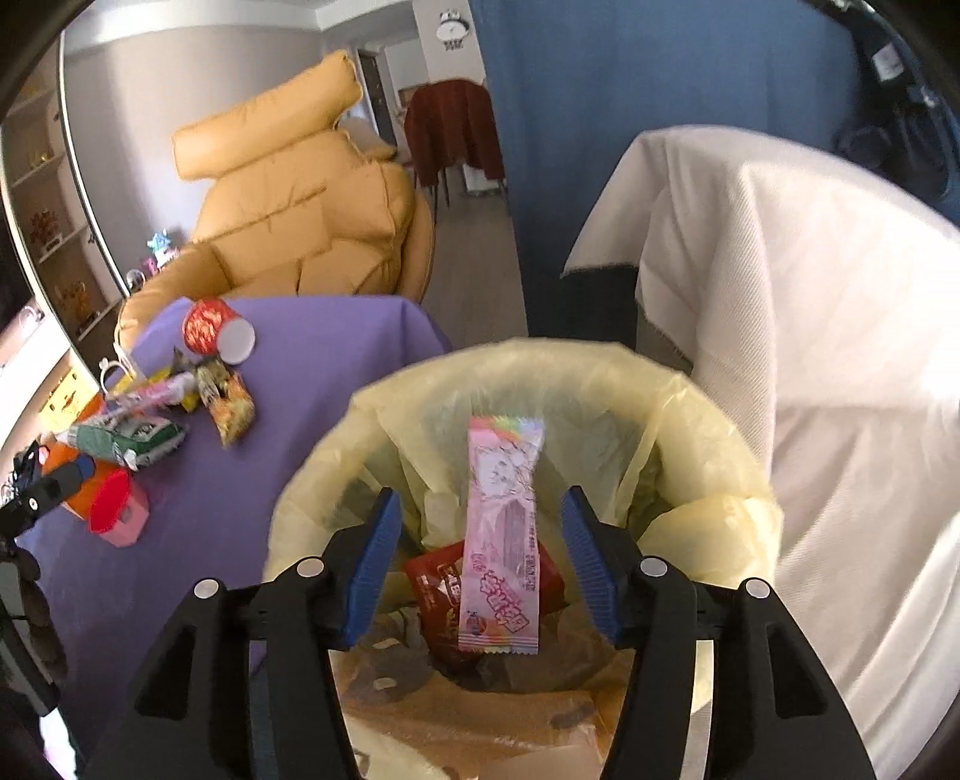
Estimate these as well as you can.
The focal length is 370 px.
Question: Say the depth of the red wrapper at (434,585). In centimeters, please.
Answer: 16.1

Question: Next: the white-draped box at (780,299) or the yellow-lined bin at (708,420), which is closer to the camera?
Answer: yellow-lined bin

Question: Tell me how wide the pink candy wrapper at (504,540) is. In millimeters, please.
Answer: 33

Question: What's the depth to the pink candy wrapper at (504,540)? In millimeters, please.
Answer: 160

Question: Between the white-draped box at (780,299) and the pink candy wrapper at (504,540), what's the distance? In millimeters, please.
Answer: 224

